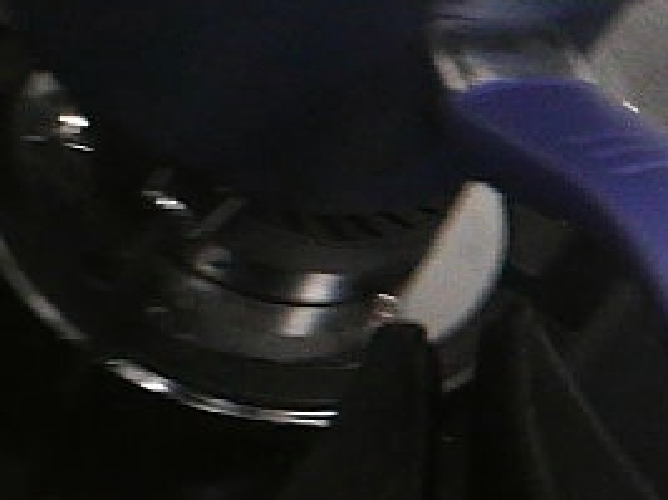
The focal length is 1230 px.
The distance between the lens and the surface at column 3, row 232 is 34.3 cm.
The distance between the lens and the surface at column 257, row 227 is 32.3 cm.
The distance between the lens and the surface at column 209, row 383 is 33.0 cm.
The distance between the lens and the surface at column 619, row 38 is 53.9 cm.
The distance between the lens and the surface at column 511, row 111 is 22.4 cm.
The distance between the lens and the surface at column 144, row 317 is 33.4 cm.
